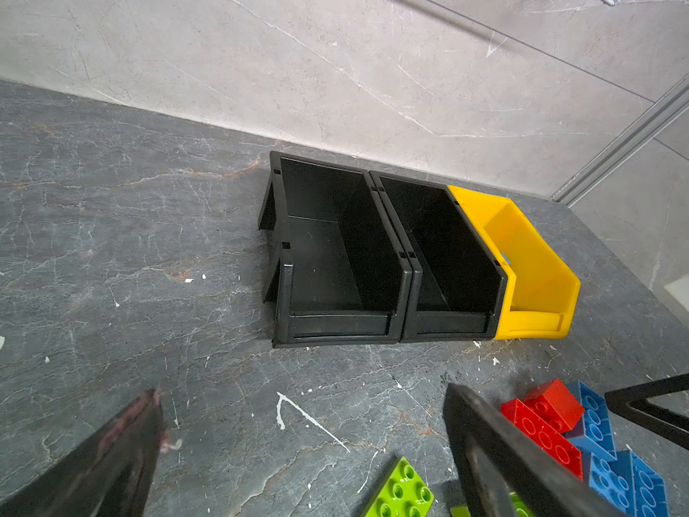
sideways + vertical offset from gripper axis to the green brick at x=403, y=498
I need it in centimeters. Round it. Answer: right by 7 and down by 16
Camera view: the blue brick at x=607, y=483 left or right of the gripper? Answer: right
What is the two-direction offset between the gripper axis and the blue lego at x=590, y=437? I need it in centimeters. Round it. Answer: right by 28 and down by 20
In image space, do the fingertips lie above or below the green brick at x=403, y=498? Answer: above
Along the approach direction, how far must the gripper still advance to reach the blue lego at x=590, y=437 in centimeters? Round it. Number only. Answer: 11
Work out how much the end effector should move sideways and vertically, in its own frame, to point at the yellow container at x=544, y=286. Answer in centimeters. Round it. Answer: right by 30 and down by 12
